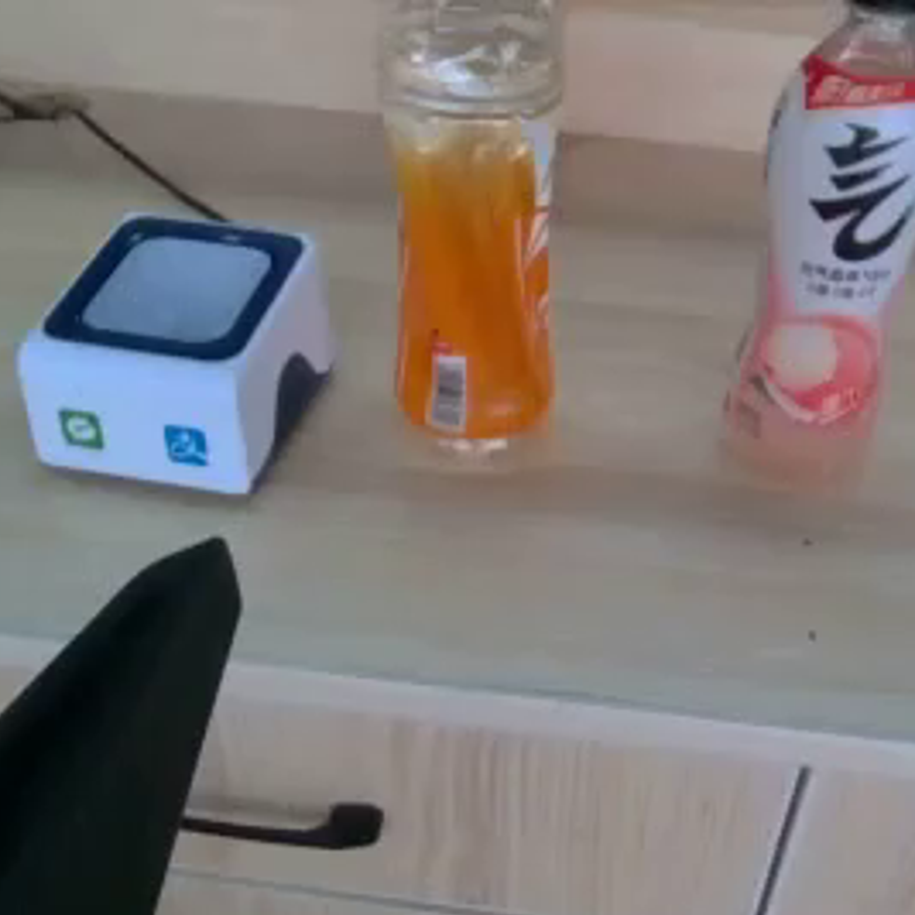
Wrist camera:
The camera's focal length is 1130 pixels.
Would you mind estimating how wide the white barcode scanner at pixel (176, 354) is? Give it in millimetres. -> 120 millimeters wide.
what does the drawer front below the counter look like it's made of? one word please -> wood
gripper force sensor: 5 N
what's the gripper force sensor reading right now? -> 5 N
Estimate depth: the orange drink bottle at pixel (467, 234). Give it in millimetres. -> Around 422 millimeters.
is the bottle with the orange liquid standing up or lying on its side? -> standing upright
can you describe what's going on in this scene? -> a light wood-look counter holds a small white box-shaped device with green and blue icons on its front, a bottle of orange drink and a bottle with a white and pink label. below the counter there's a drawer with a dark handle. a dark pointed shape, probably part of the gripper, pokes in from the lower left.
